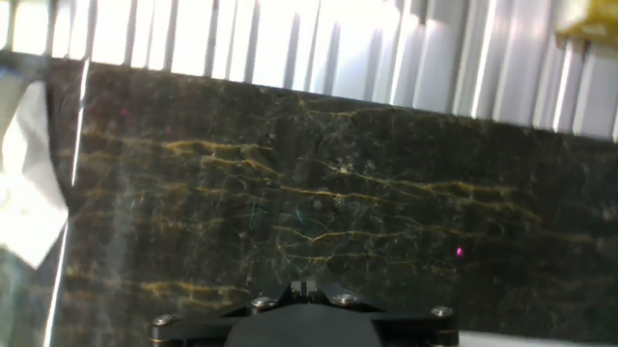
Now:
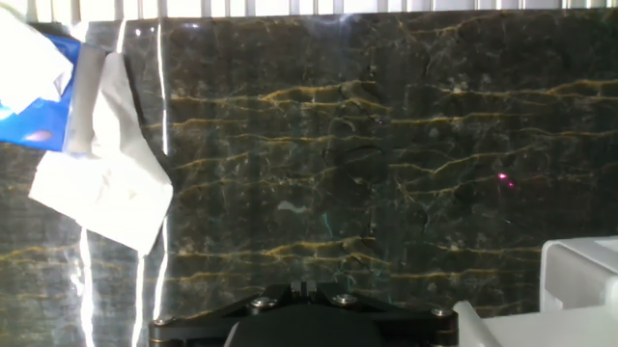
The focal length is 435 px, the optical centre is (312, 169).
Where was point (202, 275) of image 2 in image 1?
[84, 295]
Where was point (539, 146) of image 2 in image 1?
[409, 234]
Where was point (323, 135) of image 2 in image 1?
[217, 188]
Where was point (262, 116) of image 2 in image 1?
[163, 161]
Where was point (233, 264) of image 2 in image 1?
[114, 291]
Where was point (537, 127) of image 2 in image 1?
[410, 217]
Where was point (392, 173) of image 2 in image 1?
[274, 233]
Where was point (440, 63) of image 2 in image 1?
[332, 143]
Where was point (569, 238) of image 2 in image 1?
hidden
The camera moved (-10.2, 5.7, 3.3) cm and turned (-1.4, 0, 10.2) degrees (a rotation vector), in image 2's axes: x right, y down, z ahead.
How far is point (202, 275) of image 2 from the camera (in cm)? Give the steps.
Match in image 1: (84, 295)
Lens distortion: small
With the camera's turn undone = (84, 295) rotated by (1.4, 0, -10.2) degrees = (111, 322)
Shift in x = 111 - 202 = -91 px
Pixels from centre = 111 - 312 = -201 px
Depth = (focal length * move right - pixels from centre * move ahead) / shift = (435 * (-10.2) - (-201) * 3.3) / (-91) = (-4437 - (-663.3)) / (-91) = -3773.7 / (-91) = 41.5 cm
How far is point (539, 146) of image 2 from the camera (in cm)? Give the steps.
Match in image 1: (409, 234)
Lens distortion: small
With the camera's turn undone = (409, 234) rotated by (1.4, 0, -10.2) degrees = (418, 205)
Shift in x = 418 - 539 = -121 px
Pixels from centre = 418 - 312 = 106 px
Depth = (focal length * move right - pixels from centre * move ahead) / shift = (435 * (-10.2) - 106 * 3.3) / (-121) = (-4437 - 349.8) / (-121) = -4786.8 / (-121) = 39.6 cm
